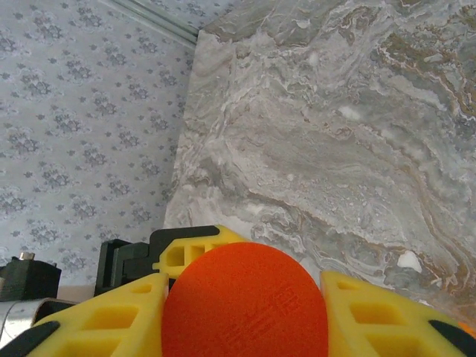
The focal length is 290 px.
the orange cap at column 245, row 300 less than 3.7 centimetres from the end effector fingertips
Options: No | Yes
Yes
